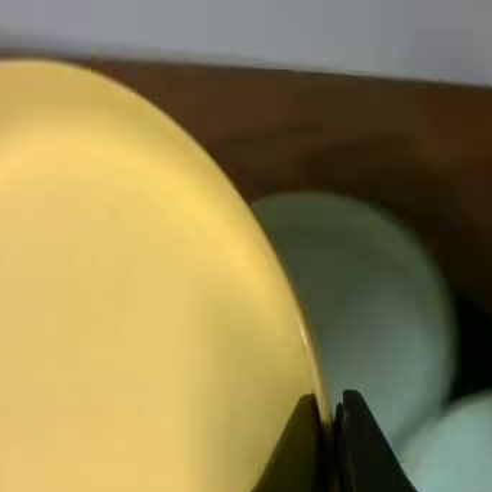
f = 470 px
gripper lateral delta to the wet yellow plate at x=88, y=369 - Left: 7.0 cm
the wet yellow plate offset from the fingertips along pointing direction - 4.3 cm
